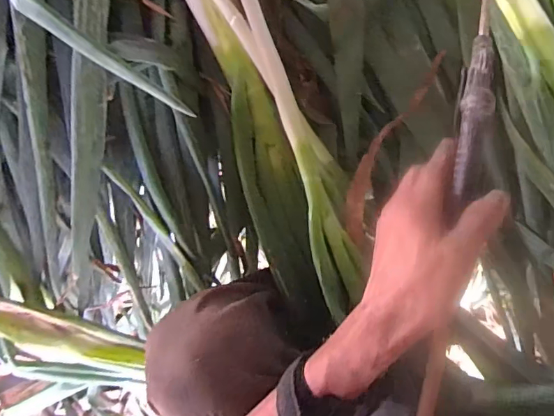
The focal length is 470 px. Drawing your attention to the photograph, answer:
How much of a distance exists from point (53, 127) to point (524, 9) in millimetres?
459

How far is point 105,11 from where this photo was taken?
48.7 cm

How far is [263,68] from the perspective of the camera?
1.641 feet

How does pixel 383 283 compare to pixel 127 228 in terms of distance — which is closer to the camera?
pixel 383 283

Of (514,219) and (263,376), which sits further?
(514,219)

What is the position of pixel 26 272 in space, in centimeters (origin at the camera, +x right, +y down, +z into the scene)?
(-24.4, 6.2, 52.6)

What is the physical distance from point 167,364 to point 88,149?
0.222m

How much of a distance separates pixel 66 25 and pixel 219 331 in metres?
0.298

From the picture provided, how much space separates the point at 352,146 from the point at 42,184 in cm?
30.8

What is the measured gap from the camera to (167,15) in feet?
1.757

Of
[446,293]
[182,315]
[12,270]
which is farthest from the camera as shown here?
[12,270]

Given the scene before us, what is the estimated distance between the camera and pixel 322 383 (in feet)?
1.041

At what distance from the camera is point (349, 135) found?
50.3 centimetres

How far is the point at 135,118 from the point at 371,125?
10.05 inches

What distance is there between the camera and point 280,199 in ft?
1.698

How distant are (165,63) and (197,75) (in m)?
0.049

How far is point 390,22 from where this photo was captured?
49.8 cm

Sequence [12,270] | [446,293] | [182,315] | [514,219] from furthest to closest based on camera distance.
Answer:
[12,270] → [514,219] → [182,315] → [446,293]

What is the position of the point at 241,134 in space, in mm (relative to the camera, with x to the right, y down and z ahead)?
(-33, -81, 516)

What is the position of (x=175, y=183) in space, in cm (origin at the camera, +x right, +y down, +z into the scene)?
(-10.7, -2.9, 54.9)

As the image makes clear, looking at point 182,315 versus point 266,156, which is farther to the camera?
point 266,156

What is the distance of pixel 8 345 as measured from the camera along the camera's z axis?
0.521 m

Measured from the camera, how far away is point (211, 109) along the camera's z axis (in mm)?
579
